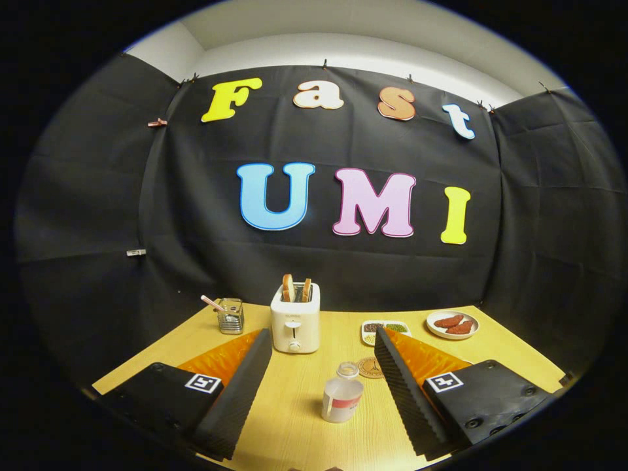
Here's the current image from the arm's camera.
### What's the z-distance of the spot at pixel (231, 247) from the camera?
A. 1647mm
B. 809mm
B. 809mm

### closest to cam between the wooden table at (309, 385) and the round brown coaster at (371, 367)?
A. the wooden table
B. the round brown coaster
A. the wooden table

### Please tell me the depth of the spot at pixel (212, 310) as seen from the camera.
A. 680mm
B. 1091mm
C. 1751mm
A. 680mm

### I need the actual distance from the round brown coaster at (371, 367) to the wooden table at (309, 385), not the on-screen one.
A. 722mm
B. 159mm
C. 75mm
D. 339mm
B. 159mm

